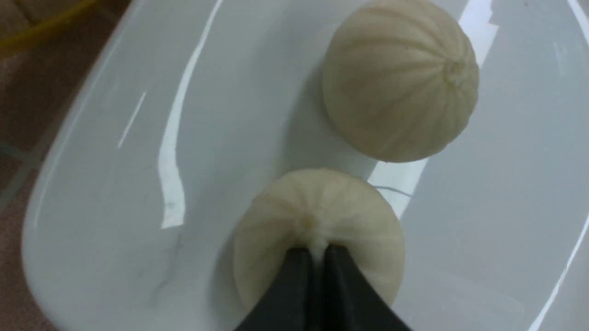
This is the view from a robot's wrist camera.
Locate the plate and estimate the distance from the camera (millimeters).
(138,161), 120 mm
